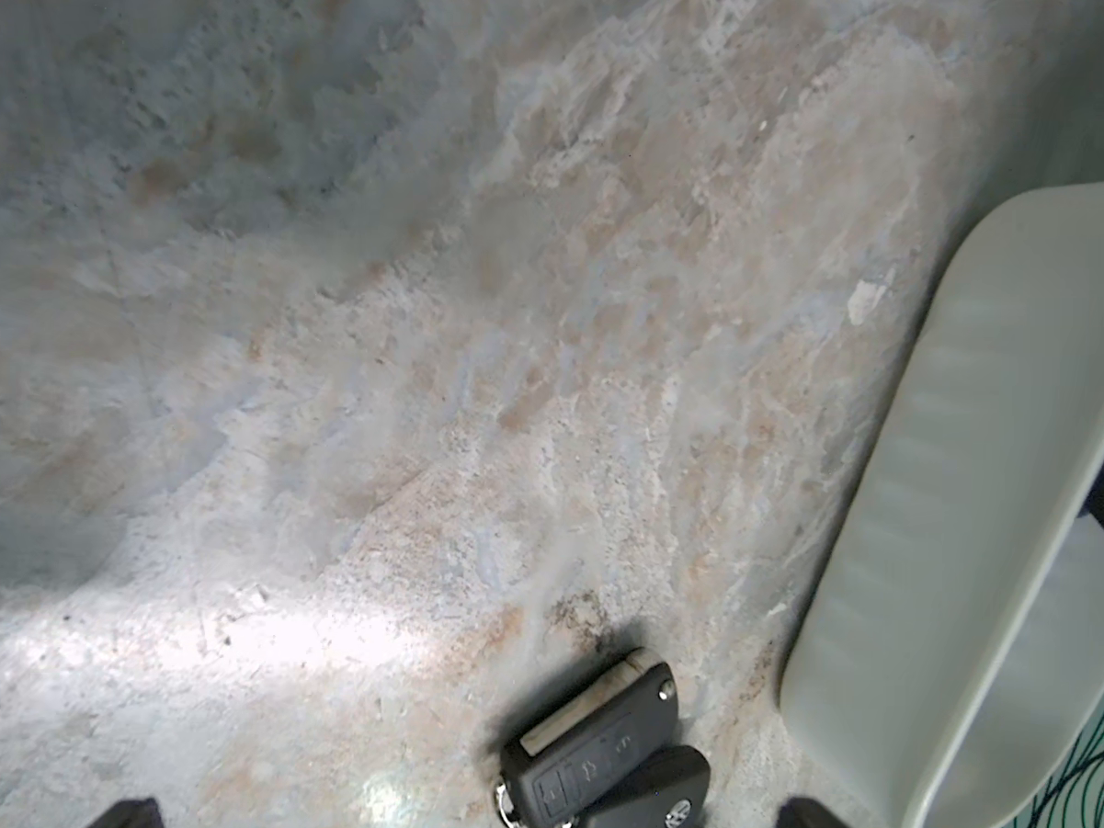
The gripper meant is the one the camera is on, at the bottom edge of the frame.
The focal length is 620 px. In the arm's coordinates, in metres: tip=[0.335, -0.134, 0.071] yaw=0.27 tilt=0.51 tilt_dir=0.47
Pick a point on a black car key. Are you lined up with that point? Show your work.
Black car key: at (615, 725)
Where the gripper would land: (334, 614)
Error right in the picture ~ 0.079 m
Error up in the picture ~ -0.053 m
Picture right, in the arm's axes = (cos(yaw), sin(yaw)) = (cos(0.27), sin(0.27)) = (0.964, 0.267)
Picture up, in the arm's axes = (-sin(yaw), cos(yaw)) = (-0.267, 0.964)
Move = error right * picture right + error up * picture up = 0.079 * (0.964, 0.267) + (-0.053) * (-0.267, 0.964) = (0.090, -0.030) m
New position = tip + move = (0.335, -0.134) + (0.090, -0.030) = (0.425, -0.164) m
Distance to move = sqrt(0.090**2 + (-0.030)**2) = 0.095 m
Lined up (within 0.02 m)? 0.095 >= 0.02, so no
